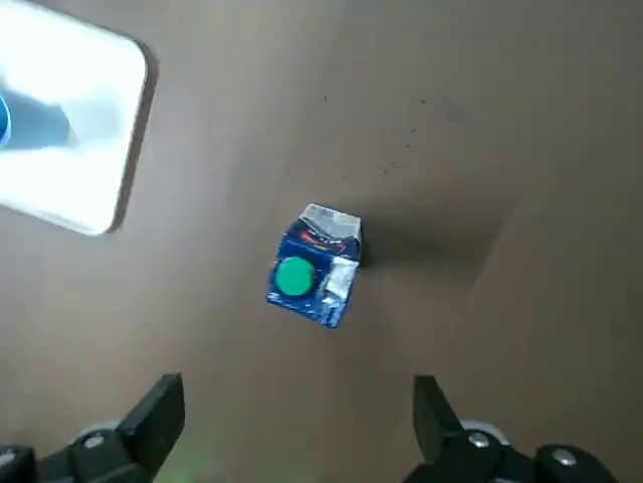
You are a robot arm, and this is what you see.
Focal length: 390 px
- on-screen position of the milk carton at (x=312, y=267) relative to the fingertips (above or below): above
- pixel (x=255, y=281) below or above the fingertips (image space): above
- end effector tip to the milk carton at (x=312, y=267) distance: 190 mm
